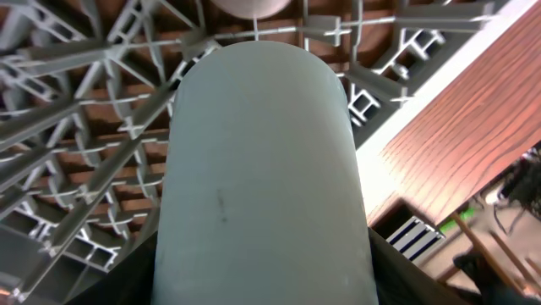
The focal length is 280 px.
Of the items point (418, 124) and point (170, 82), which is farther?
point (418, 124)

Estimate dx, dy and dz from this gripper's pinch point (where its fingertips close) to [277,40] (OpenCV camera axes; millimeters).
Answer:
(8, -119, 114)

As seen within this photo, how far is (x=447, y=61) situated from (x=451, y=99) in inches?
2.25

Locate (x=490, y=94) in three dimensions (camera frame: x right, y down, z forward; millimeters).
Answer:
(211, -54, 257)

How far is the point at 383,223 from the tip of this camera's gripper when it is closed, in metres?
0.261

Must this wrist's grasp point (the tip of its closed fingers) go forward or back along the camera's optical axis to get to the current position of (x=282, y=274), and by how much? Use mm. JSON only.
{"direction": "back", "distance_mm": 35}

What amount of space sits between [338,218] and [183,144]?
0.159ft

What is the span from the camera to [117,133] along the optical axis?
0.769 ft

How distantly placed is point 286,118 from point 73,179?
0.832 ft

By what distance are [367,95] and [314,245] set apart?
0.651 feet

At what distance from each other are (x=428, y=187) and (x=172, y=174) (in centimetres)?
29.7

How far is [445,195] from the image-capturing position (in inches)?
11.94

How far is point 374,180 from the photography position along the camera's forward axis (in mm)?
286

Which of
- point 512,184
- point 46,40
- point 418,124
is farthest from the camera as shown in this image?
point 512,184

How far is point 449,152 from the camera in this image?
0.921 ft

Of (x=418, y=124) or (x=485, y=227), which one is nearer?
(x=418, y=124)

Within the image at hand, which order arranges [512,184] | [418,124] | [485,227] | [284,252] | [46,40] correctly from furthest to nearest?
1. [485,227]
2. [512,184]
3. [418,124]
4. [46,40]
5. [284,252]

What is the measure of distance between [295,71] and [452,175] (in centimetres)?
28.6

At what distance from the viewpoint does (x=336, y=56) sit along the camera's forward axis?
22.3 cm

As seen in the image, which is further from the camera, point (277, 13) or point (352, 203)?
point (277, 13)

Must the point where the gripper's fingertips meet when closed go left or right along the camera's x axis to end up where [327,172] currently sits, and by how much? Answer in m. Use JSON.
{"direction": "right", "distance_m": 0.017}

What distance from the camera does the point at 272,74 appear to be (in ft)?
0.272

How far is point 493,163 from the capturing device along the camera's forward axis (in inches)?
11.57

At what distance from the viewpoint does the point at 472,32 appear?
207 millimetres

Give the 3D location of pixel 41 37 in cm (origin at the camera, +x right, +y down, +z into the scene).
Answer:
(-15.8, -7.9, 19.0)

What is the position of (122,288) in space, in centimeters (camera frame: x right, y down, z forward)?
(-3.6, 3.4, 6.7)

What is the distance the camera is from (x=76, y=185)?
0.248m
